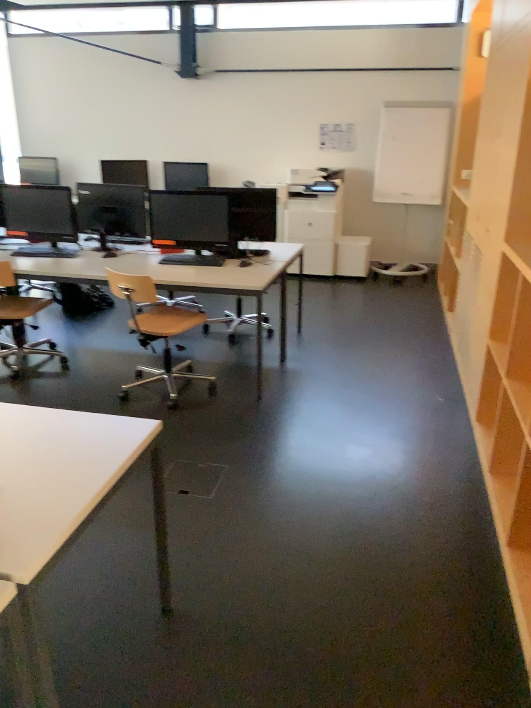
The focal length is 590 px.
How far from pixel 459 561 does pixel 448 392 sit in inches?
64.1

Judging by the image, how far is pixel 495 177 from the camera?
134 inches

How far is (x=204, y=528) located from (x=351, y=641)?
80cm

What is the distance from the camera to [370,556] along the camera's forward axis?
2.33 m

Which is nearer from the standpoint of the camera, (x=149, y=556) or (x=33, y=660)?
(x=33, y=660)

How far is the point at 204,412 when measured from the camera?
138 inches

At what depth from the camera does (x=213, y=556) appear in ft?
7.62

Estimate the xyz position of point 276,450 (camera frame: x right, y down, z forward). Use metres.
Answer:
(0.06, 0.55, 3.09)

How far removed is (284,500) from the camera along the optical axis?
2684 millimetres

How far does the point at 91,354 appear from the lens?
14.5 feet

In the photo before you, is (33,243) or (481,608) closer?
(481,608)

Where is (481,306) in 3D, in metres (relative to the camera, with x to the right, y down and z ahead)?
(1.27, -0.23, 3.43)

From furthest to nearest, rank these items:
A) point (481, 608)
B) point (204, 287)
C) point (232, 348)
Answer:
point (232, 348) → point (204, 287) → point (481, 608)

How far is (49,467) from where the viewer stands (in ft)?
5.17

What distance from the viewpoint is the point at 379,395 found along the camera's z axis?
3736mm

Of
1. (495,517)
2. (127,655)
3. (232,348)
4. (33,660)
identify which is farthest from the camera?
(232,348)

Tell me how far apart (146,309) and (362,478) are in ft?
5.54

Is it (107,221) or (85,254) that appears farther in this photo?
(107,221)

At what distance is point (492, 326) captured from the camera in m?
3.12

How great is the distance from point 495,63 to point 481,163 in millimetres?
575

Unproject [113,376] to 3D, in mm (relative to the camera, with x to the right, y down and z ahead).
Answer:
(-1021, 202, 3979)

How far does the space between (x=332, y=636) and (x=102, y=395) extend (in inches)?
87.6

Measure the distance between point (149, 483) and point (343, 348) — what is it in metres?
2.14
